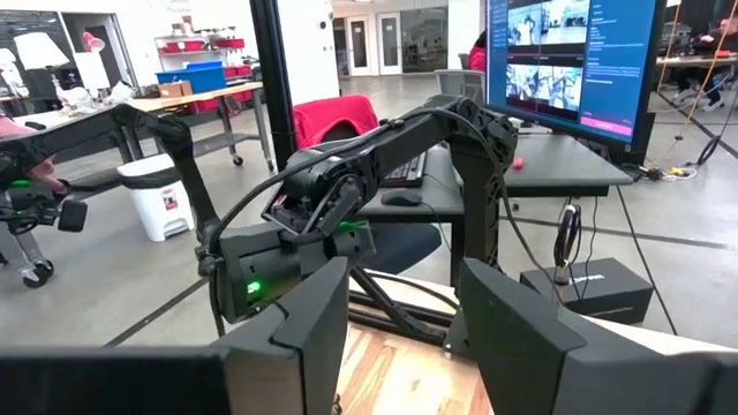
> Checking: how far is the point at 426,376 from my camera right now?
Options: 0.29 m | 0.63 m | 1.35 m
0.63 m
> Work out which of the point at 474,89 and the point at 682,52 is closer to the camera.
Options: the point at 682,52 | the point at 474,89
the point at 474,89
> From this vantage point, how far off is the point at 314,130?
Options: 2.44 m | 1.57 m
1.57 m
